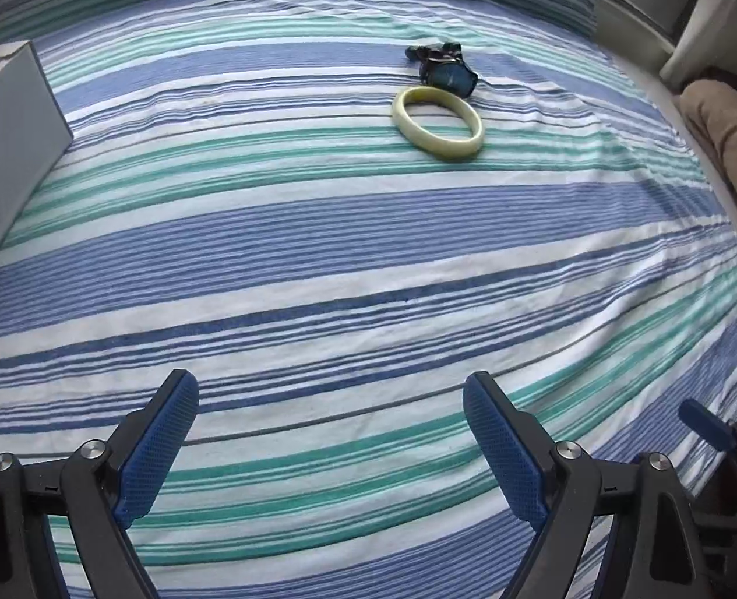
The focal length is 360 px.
Based on this photo, what's the distance between the surface at x=81, y=300 and the surface at x=274, y=224? Tell me briefly.
I get 123 mm.
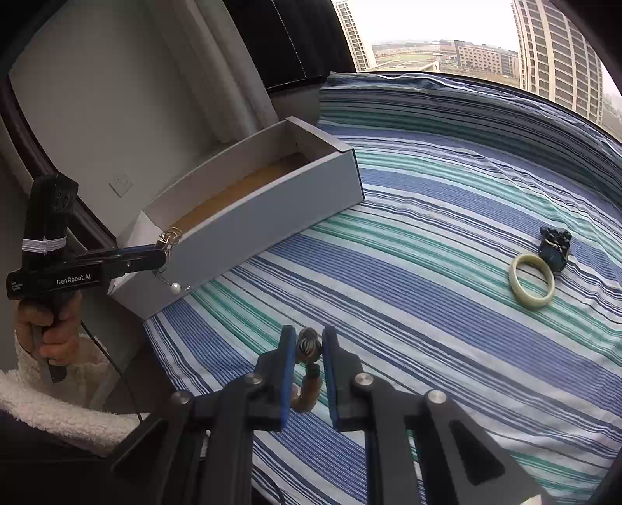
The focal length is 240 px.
Based on this photo, what's the distance between the surface at x=350, y=280 and the surface at x=139, y=334? Tell me briefly.
I get 1464 mm.
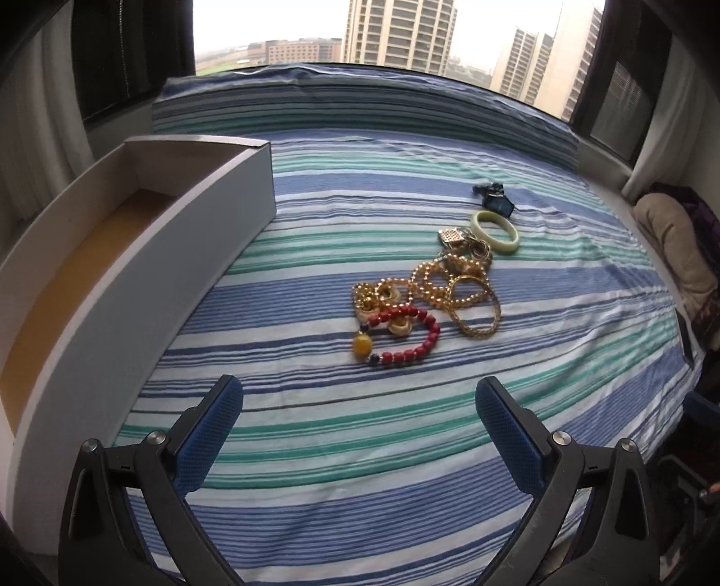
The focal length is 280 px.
Based on this photo, what's the distance between the surface at x=412, y=510 and the surface at x=281, y=235? Tell me briefly.
I get 301 mm.
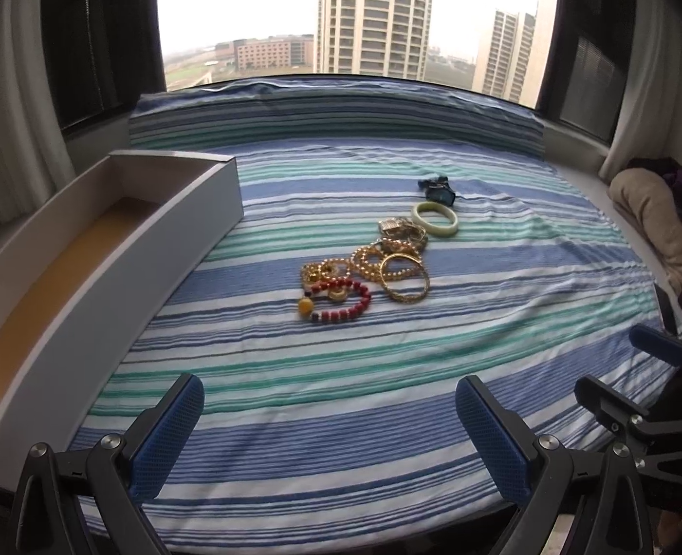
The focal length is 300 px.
Based on this photo, what's the distance between the surface at x=339, y=50 and the surface at x=222, y=499? Tell me briefly.
I get 975 mm.
